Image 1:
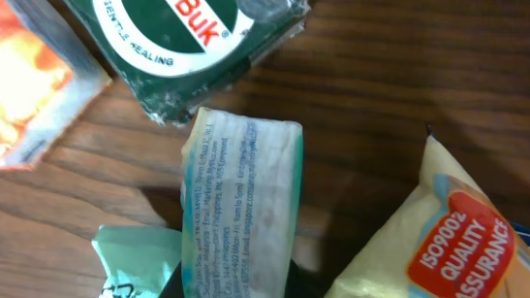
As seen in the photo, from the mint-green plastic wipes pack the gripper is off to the right.
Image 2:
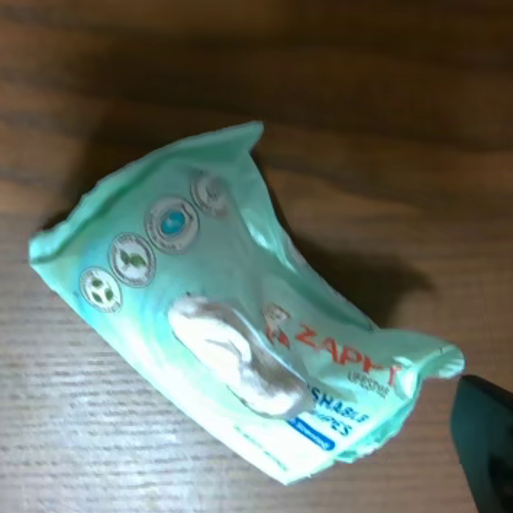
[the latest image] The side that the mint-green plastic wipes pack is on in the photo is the left.
